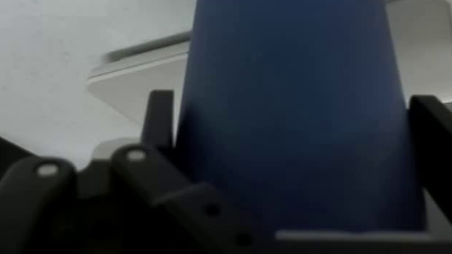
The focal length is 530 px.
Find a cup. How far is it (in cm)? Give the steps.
Pixel: (286, 13)
Endpoints: (184, 81), (392, 41)
Apparent span = sqrt((392 - 184)**2 + (81 - 41)**2) = 212 px
Actual span ~ 6.2 cm
Depth = focal length * actual span / apparent span = 530 * 6.2 / 212 = 15.5 cm
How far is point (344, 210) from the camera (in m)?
0.124
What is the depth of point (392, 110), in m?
0.144
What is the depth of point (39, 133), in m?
0.389
